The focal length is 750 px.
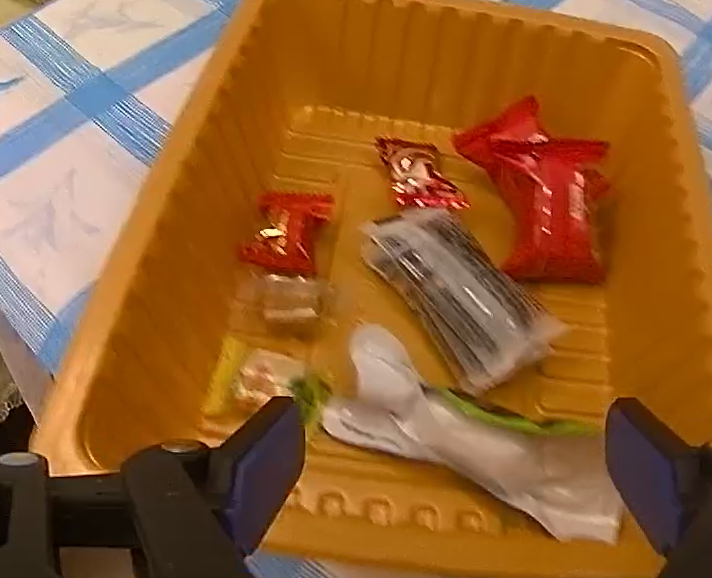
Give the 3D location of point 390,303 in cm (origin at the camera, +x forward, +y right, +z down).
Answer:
(31.0, 1.4, 0.6)

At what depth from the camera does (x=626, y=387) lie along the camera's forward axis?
276 millimetres

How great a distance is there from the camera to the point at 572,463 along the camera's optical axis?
0.806ft

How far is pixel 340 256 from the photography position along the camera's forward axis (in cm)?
32.3

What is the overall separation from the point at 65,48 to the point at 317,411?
0.28 m

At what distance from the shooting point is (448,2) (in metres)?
0.34

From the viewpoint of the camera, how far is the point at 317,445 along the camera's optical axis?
269 mm

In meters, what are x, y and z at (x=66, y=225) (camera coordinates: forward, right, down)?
(0.326, -0.135, -0.027)

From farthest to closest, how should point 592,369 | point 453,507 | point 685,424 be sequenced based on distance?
1. point 592,369
2. point 453,507
3. point 685,424

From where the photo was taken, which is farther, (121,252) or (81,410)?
(121,252)

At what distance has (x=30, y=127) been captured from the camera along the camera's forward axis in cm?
36.2

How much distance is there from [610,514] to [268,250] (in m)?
0.17

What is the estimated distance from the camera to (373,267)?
1.019 ft

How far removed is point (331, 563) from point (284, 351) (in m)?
0.09

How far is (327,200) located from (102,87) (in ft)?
0.51

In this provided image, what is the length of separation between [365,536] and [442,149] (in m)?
0.23

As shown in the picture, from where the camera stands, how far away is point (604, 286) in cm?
31.9

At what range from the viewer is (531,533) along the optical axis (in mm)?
249

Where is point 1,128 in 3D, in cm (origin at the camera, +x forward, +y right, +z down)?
(36.2, -19.3, -8.1)

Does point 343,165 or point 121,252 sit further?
point 343,165

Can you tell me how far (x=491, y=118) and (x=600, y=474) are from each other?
19.8 cm

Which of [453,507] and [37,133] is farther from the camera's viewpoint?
[37,133]

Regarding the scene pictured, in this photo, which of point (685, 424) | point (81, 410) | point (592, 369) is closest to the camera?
point (81, 410)
